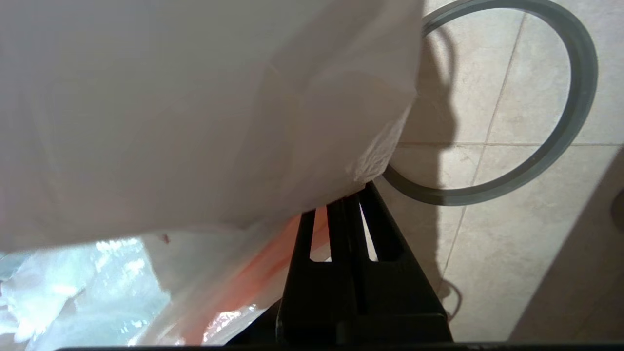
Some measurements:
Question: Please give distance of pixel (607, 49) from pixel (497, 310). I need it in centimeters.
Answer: 45.1 centimeters

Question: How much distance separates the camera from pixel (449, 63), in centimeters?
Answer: 33.7 centimeters

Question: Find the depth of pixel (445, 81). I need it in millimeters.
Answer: 347 millimeters

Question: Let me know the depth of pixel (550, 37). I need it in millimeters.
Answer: 324 millimeters

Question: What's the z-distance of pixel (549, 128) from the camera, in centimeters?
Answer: 37.8 centimeters

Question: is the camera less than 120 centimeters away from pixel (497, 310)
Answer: yes

